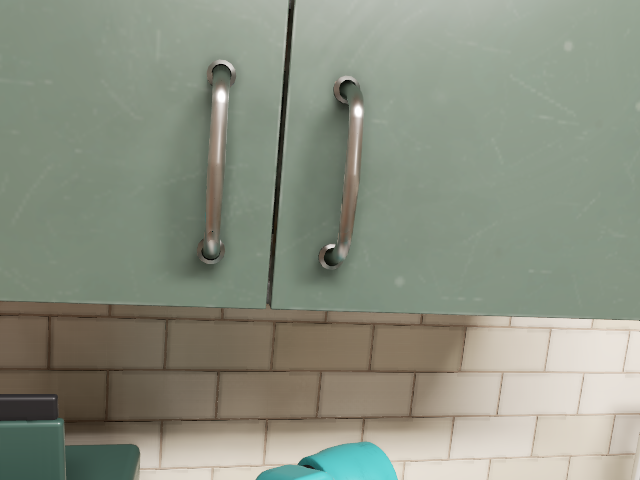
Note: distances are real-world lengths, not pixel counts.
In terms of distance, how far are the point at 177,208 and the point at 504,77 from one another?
10.86 inches

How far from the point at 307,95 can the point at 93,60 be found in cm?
15.0

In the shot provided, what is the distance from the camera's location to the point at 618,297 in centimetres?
47.4

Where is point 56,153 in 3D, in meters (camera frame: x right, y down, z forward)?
(-0.183, -0.060, 0.364)

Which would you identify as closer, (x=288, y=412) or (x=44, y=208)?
(x=44, y=208)

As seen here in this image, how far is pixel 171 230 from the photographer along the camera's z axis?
388 mm

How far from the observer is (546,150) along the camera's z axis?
1.435 feet

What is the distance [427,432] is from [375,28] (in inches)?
25.78

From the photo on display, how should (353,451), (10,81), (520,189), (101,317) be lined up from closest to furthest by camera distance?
1. (10,81)
2. (520,189)
3. (353,451)
4. (101,317)

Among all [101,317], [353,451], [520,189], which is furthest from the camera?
[101,317]

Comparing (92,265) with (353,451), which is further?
(353,451)

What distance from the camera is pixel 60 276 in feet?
1.238

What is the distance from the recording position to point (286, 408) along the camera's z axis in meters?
0.783

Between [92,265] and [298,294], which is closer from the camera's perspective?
[92,265]

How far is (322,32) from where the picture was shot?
0.387m

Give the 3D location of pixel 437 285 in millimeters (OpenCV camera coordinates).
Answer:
(98, 38, 437)

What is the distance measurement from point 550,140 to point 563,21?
94 millimetres

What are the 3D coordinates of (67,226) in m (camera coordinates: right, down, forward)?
(-0.179, -0.010, 0.373)

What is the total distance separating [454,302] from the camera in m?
0.442

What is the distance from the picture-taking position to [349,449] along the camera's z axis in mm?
516

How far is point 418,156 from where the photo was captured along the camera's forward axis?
41.6 centimetres

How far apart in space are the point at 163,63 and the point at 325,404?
0.578 m

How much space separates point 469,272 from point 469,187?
7.1cm
